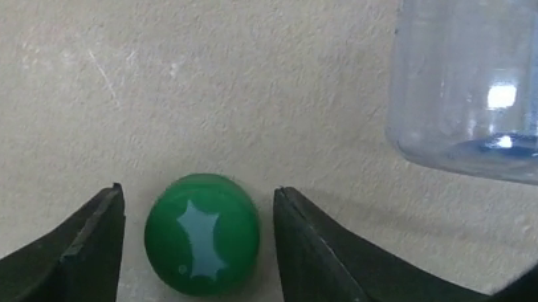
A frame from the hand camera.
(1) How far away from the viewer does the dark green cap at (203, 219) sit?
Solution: about 5.6 inches
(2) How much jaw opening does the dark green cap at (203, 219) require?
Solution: about 1.1 inches
